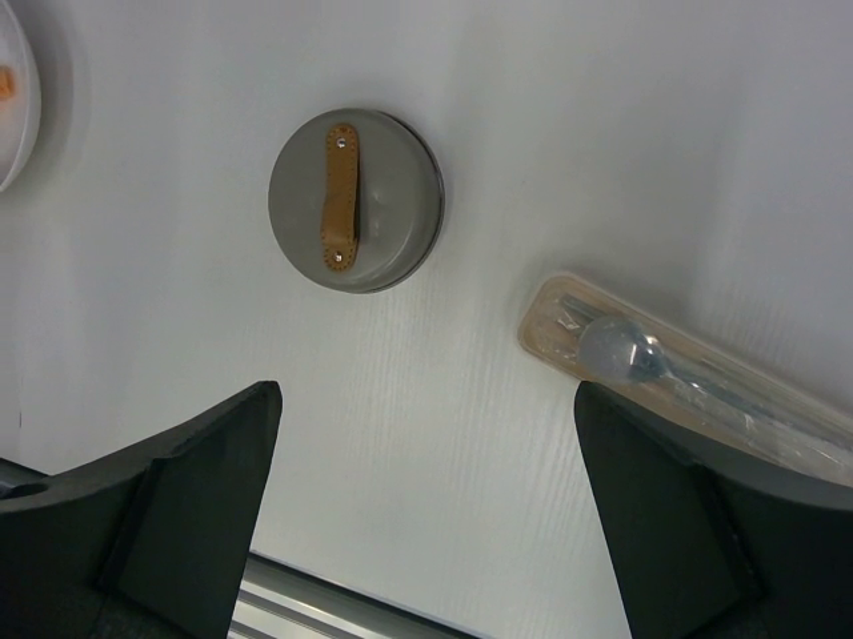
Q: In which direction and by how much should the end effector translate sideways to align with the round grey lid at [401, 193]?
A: 1.4 centimeters left
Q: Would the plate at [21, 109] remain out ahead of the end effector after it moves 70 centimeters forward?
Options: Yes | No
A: No
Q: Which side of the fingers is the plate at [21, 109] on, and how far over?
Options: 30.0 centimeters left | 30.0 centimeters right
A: 30.0 centimeters left
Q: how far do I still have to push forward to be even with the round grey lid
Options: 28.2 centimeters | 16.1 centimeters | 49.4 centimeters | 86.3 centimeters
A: 16.1 centimeters
